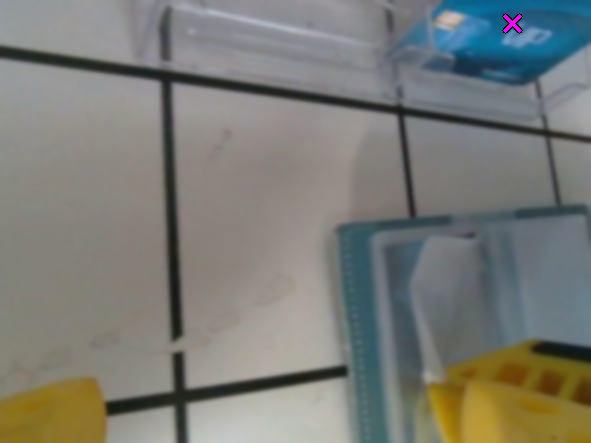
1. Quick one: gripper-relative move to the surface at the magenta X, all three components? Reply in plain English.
Relative to the jaws and in their own frame, the surface at the magenta X is 91 millimeters to the right, 55 millimeters up and 142 millimeters forward.
